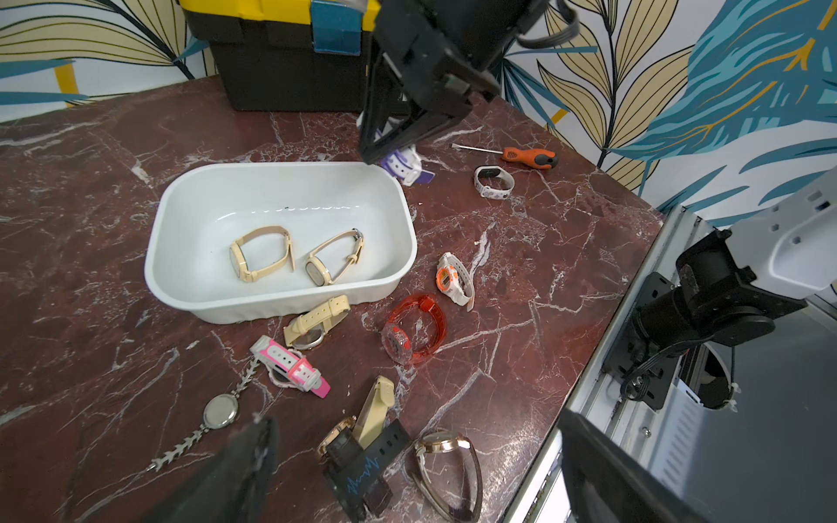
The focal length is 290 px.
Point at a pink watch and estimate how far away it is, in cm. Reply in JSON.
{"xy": [283, 360], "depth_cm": 26.1}
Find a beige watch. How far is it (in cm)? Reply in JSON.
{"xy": [245, 275], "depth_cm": 31.3}
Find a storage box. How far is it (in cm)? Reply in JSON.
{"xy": [277, 75], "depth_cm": 43.3}
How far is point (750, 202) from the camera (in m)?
0.503
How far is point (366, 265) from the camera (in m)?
0.367
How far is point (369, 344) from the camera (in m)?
0.322
